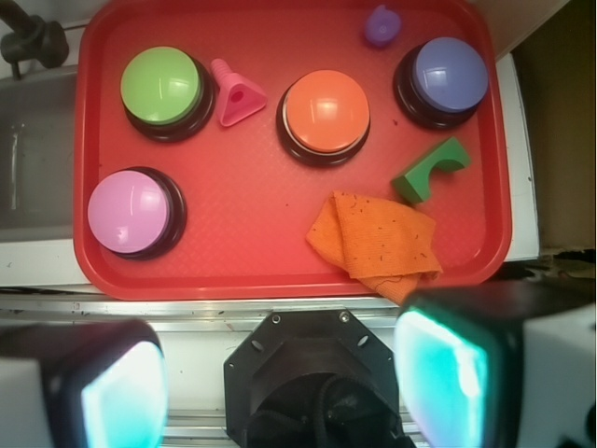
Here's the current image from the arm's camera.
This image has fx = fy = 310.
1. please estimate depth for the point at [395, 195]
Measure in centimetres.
Roughly 29.1 cm from the viewpoint.
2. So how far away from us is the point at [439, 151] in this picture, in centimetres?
The depth is 26.4 cm.
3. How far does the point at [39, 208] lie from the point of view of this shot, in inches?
It's about 11.4 in away.
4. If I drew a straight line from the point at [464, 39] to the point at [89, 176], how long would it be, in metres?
The distance is about 0.400 m.
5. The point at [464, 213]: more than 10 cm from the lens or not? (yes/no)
yes
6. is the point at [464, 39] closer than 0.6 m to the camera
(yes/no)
yes
